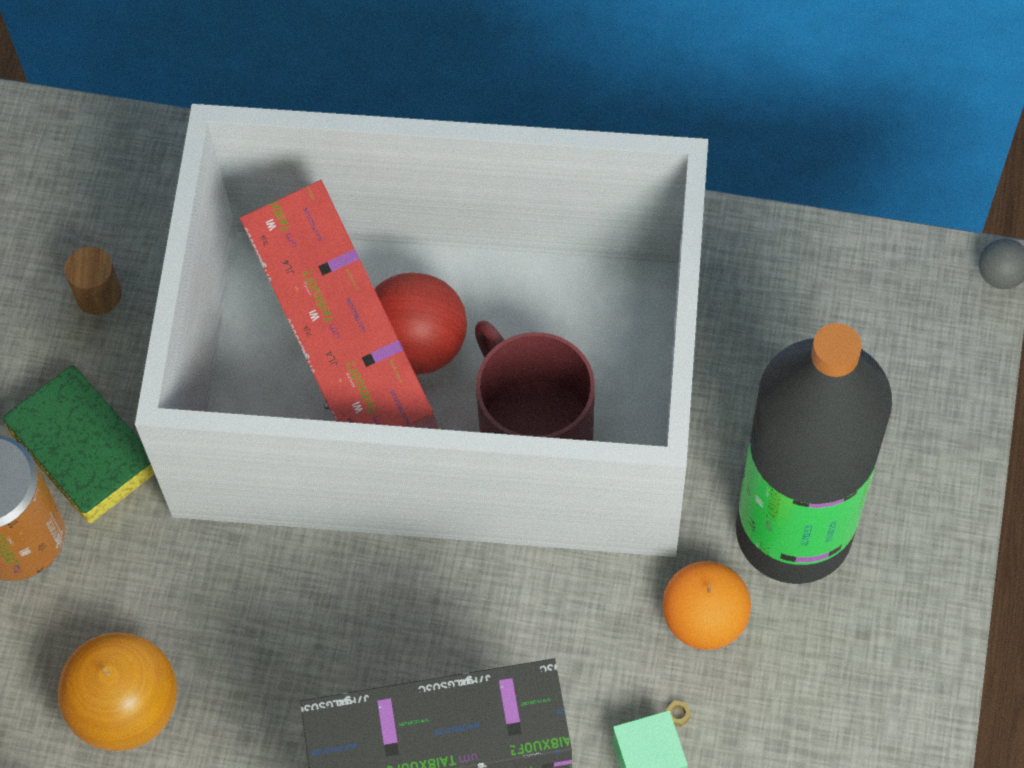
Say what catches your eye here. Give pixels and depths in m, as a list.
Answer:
- cylinder (93,280): 1.804 m
- ball (1002,263): 1.801 m

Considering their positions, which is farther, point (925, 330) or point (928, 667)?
point (925, 330)

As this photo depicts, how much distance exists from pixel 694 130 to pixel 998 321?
63.6 centimetres

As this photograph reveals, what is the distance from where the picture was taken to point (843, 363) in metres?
1.46

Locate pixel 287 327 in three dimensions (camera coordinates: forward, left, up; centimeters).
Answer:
(182.9, 17.6, 4.4)

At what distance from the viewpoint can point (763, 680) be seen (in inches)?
66.97

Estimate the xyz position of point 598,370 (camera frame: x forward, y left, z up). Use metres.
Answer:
(1.808, -0.067, 0.010)

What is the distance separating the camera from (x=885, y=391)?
153.0 centimetres

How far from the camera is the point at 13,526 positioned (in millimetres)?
1661

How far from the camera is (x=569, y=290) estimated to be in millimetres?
1838

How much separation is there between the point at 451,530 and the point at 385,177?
0.890 feet

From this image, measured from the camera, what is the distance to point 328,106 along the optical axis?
2.49m

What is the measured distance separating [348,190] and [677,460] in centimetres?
36.9

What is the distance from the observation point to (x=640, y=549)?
173.6 centimetres

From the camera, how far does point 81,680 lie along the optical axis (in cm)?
163.5

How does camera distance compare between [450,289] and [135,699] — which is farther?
[450,289]

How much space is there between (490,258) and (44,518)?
408 mm
